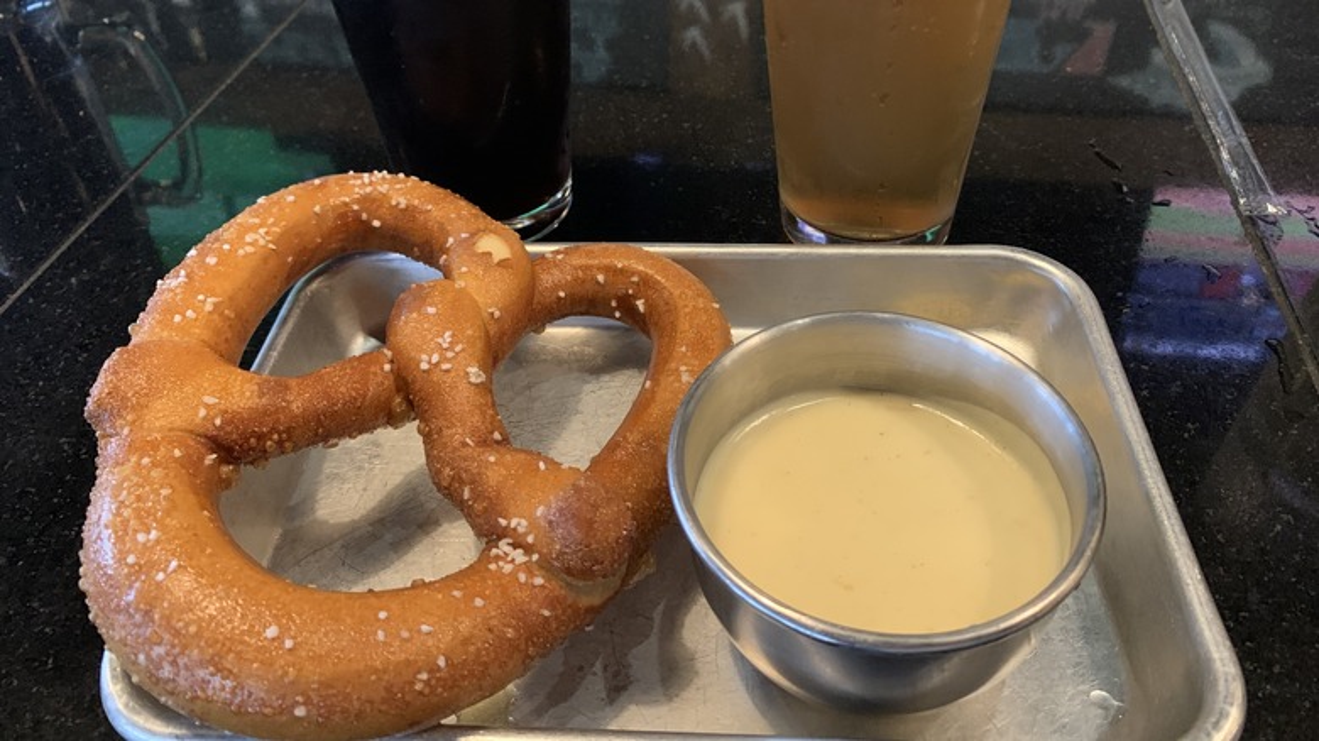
How far away from the viewer does the cheese sauce at pixel (886, 511) sit?
Answer: It's 281 mm away.
Give an estimate of the distance between the cup rim at pixel (868, 636) and the golden brown bread at pixel (472, 459).
Answer: Looks like 89 mm.
Estimate the camera's range to the cup rim at pixel (868, 636).
Answer: I'd estimate 241 mm.
The golden brown bread at pixel (472, 459) or the spot at pixel (870, 185): which one is nearer the camera?
Answer: The closer one is the golden brown bread at pixel (472, 459).
